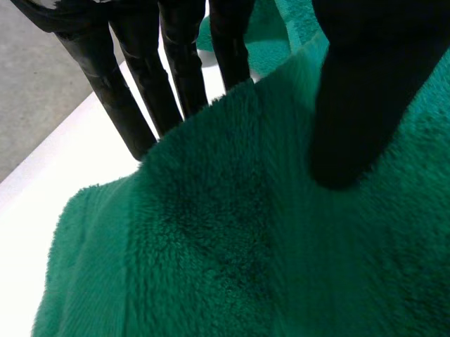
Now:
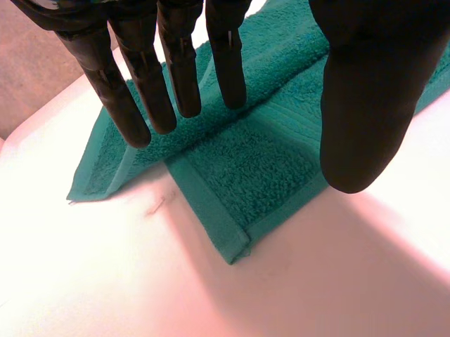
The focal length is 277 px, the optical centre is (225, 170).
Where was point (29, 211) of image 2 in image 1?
out of view
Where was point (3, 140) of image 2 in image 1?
out of view
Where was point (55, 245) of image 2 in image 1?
out of view
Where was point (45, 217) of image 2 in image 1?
out of view
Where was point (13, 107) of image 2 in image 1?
out of view
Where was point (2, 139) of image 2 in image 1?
out of view
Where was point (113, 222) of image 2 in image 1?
out of view
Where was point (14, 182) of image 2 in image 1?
out of view
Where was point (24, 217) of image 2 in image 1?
out of view
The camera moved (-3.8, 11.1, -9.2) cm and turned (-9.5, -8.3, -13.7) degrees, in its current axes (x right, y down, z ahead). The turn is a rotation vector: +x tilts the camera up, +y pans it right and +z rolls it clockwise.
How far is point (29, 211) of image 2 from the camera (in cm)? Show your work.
In image 1: out of view, so can't triangulate
Estimated depth ≈ 29.1 cm
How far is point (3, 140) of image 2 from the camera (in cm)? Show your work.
In image 1: out of view, so can't triangulate
Estimated depth ≈ 61.6 cm
